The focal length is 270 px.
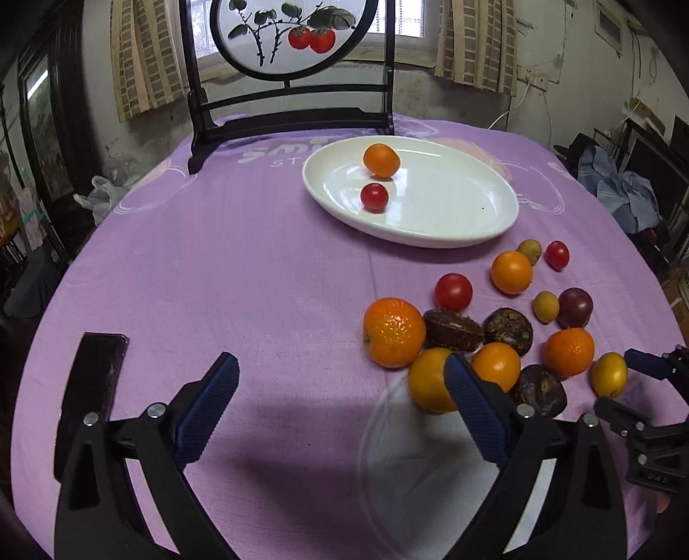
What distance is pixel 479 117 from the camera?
34.17 inches

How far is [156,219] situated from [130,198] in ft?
0.40

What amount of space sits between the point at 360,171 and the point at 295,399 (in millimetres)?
286

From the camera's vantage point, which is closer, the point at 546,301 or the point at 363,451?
the point at 363,451

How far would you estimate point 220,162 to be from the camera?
1.268 ft

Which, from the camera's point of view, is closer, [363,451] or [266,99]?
[363,451]

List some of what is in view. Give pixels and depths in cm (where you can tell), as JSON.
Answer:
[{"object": "dark phone", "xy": [92, 379]}, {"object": "white plate", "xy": [452, 224], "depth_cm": 25.6}, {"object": "black wooden screen stand", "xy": [293, 116], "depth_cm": 39.6}, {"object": "red cherry tomato", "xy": [374, 197], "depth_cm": 25.3}]

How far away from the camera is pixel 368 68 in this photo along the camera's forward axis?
76.4 centimetres

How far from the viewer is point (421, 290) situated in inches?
8.16

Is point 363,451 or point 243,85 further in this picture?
point 243,85

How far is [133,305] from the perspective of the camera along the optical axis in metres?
0.20

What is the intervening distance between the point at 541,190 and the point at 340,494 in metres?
0.47

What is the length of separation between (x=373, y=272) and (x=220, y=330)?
0.13 m

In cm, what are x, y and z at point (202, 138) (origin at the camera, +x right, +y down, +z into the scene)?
(-25.5, -26.9, 38.9)

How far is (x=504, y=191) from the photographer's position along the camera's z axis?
271 millimetres

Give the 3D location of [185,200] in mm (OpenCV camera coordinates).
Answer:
(-213, -114, 307)

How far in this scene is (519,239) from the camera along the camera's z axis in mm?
251

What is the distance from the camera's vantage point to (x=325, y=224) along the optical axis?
0.26 meters
